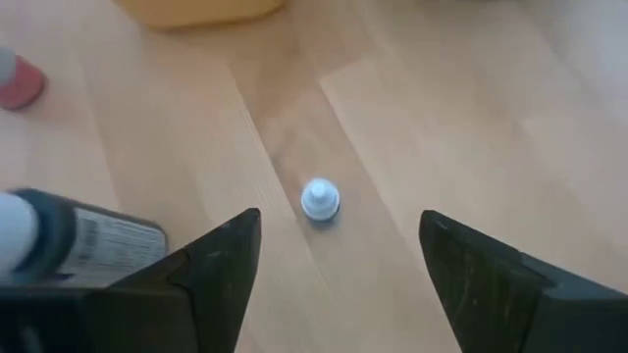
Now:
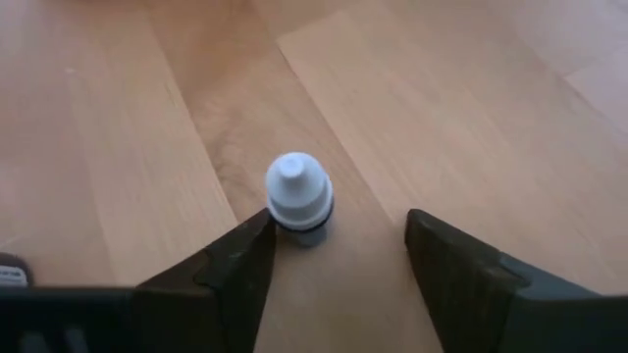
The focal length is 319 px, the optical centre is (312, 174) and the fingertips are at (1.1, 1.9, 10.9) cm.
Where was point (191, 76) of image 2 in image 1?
[257, 103]
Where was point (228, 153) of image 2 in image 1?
[284, 162]
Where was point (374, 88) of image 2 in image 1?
[385, 121]
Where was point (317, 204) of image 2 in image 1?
[330, 208]
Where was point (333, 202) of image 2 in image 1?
[339, 207]
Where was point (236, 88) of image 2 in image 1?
[289, 113]
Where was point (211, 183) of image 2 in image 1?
[274, 182]
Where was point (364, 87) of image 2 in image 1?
[378, 120]
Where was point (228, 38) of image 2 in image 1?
[284, 75]
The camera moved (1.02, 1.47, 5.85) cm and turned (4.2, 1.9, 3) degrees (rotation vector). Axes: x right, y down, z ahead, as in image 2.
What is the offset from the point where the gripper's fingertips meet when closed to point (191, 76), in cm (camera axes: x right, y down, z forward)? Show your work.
Same point in image 1: (257, 103)
Lens distortion: small
Without the rotation = (257, 103) rotated by (-4.2, -1.9, -3) degrees = (244, 130)
Shift in y = 130 − 76 = 54 px
Pixels from centre = 130 − 174 = -44 px
Depth = (focal length × move down − pixels from centre × move ahead) / shift = (319 × 1.47 − (-44) × 5.85) / 54 = (468.93 − (-257.4)) / 54 = 726.33 / 54 = 13.5 cm
Right of the camera = (x − centre x) × depth / focal length = (191 − 312) × 13.5 / 319 = -5.1 cm
Down from the camera = (y − centre y) × depth / focal length = (76 − 174) × 13.5 / 319 = -4.1 cm
Offset = (right, down, depth) − fingertips = (-5.1, -4.1, 13.5) − (1.1, 1.9, 10.9) = (-6.2, -6.0, 2.6) cm
Between the fingers? no
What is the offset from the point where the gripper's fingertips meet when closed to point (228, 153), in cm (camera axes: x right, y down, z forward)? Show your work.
Same point in image 1: (284, 162)
Lens distortion: small
Without the rotation = (284, 162) rotated by (-4.2, -1.9, -3) degrees = (273, 187)
Shift in x = 273 − 228 = 45 px
Pixels from centre = 273 − 312 = -39 px
Depth = (focal length × move right − pixels from centre × move ahead) / shift = (319 × 1.02 − (-39) × 5.85) / 45 = (325.38 − (-228.15)) / 45 = 553.53 / 45 = 12.3 cm
Right of the camera = (x − centre x) × depth / focal length = (228 − 312) × 12.3 / 319 = -3.2 cm
Down from the camera = (y − centre y) × depth / focal length = (153 − 174) × 12.3 / 319 = -0.8 cm
Offset = (right, down, depth) − fingertips = (-3.2, -0.8, 12.3) − (1.1, 1.9, 10.9) = (-4.3, -2.7, 1.4) cm
Between the fingers? no
